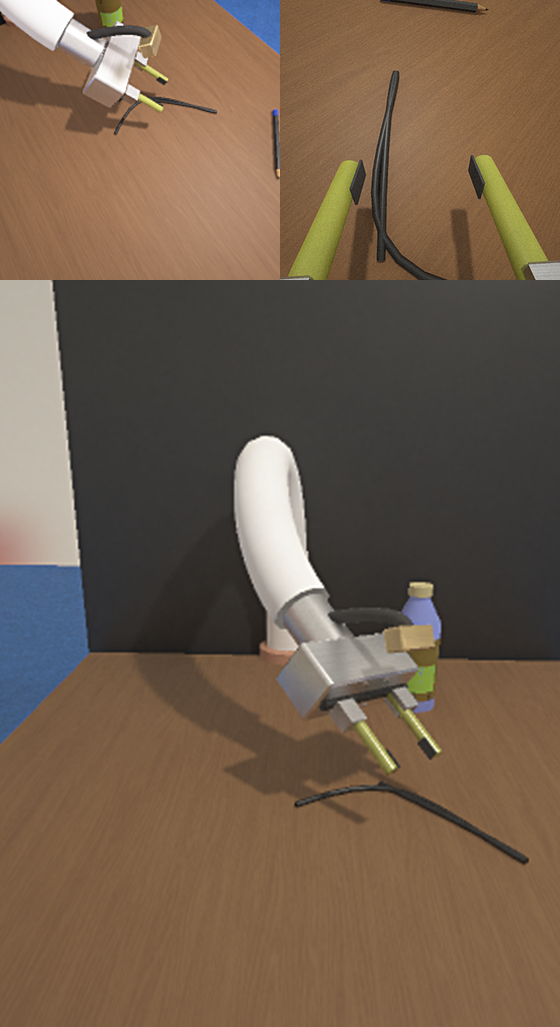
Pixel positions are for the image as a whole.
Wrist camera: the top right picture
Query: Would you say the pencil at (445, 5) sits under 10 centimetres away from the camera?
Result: no
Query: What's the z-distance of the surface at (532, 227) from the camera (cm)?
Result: Looks like 15.9 centimetres.
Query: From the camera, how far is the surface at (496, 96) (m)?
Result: Approximately 0.206 metres.
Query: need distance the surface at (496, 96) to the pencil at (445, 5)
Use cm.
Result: It's about 14.4 centimetres.
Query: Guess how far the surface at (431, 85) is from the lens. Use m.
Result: It's 0.199 metres away.
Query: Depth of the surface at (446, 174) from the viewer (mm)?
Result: I'd say 165 millimetres.
